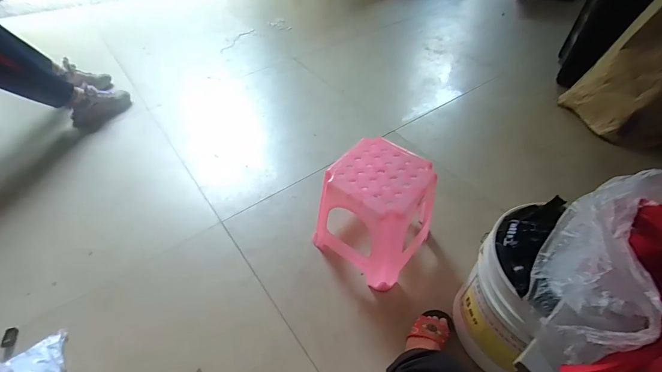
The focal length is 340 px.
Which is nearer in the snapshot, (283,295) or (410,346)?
(410,346)

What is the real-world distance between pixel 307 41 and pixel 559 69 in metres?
1.39

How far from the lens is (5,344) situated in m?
0.86

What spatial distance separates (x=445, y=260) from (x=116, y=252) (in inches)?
39.73

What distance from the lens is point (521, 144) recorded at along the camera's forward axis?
1350 mm

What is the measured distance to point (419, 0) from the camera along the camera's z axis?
2450mm

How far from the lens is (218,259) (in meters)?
1.02

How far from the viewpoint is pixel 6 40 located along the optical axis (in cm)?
125.6

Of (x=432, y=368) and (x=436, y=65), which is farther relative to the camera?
(x=436, y=65)

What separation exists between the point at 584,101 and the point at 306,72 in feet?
4.31

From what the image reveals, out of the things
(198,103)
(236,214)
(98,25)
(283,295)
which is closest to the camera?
(283,295)

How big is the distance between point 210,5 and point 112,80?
3.278 feet

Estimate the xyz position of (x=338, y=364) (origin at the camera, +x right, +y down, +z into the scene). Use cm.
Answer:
(1.8, 43.8, 82.4)

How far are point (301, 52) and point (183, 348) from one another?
158.3 cm

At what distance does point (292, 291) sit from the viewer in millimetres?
965

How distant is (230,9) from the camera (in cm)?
226.6

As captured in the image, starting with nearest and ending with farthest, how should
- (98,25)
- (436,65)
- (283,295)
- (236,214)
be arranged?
(283,295), (236,214), (436,65), (98,25)

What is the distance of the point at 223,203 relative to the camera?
1.17m

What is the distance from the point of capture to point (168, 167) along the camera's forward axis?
1.31m

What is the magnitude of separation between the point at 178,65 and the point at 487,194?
1.62 meters

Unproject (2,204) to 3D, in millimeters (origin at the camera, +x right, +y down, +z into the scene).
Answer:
(-1168, 65, 1194)

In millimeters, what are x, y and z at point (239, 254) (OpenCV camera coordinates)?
(-283, 211, 1039)
